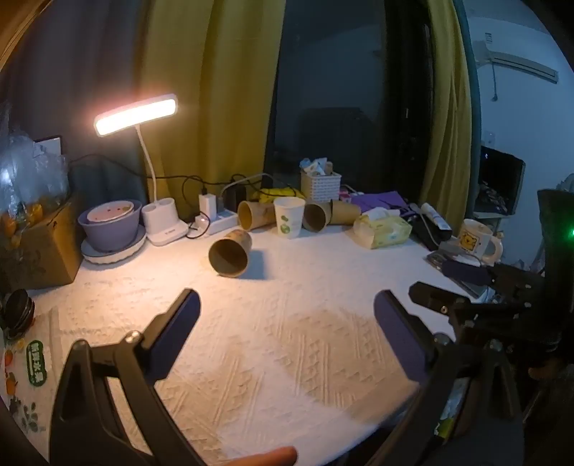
the white cup seen at column 290, row 209 span across = 5.9 cm
depth at the white cup seen at column 290, row 209 = 46.8 cm
the white cup seen at column 290, row 209 longest visible dimension = 9.7 cm
further back: the brown paper cup seen at column 228, row 256 or the desk lamp = the desk lamp
sensor-to-purple bowl distance = 33.5 cm
